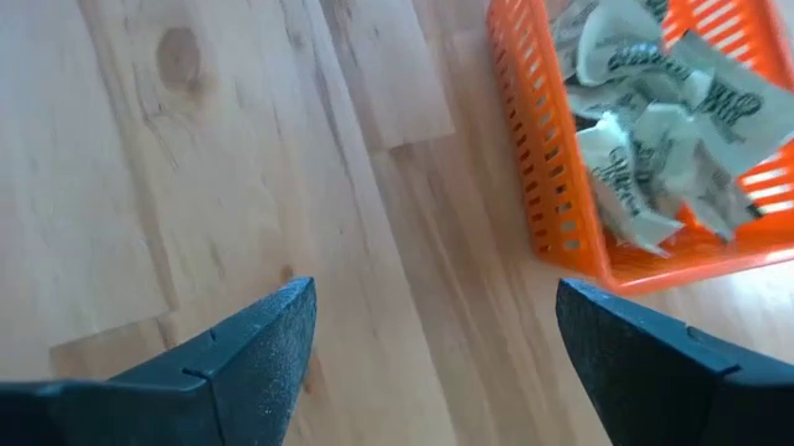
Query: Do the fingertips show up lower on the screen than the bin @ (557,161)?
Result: Yes
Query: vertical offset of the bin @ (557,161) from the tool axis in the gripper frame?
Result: Up by 25 millimetres
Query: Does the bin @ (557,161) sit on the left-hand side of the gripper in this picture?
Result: No
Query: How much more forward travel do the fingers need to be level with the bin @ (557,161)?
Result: Approximately 53 millimetres
